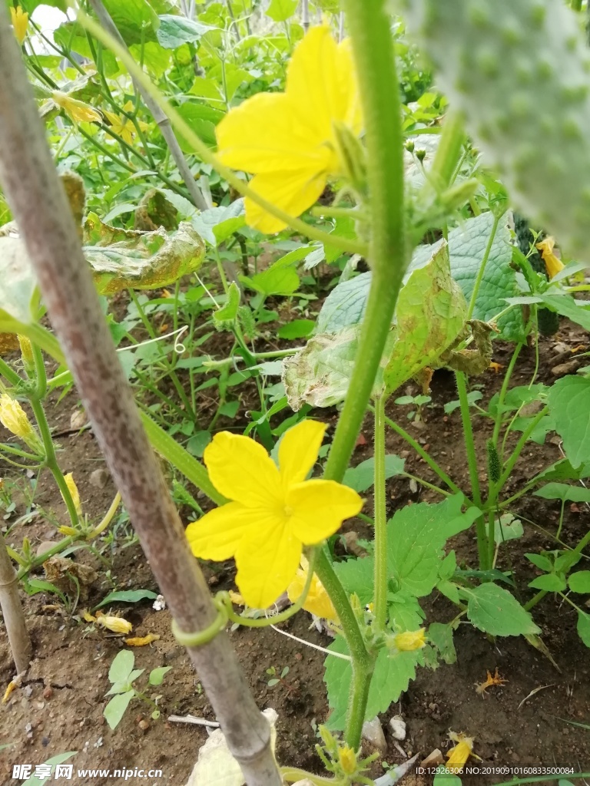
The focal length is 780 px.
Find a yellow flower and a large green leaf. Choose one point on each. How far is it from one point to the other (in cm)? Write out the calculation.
Yellow flower: at (295, 130), depth ≈ 19.2 cm
Large green leaf: at (425, 319), depth ≈ 28.2 cm
Offset across the image ≈ 6.1 cm
Depth offset = 28.2 − 19.2 = 9.0 cm
Total distance = √(offset across the image² + depth offset²) = √(6.1² + 9.0²) = 10.9 cm
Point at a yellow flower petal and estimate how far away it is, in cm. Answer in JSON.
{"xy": [318, 80], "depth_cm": 18.8}
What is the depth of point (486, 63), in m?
0.15
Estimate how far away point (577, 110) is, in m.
0.16
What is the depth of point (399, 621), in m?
0.30
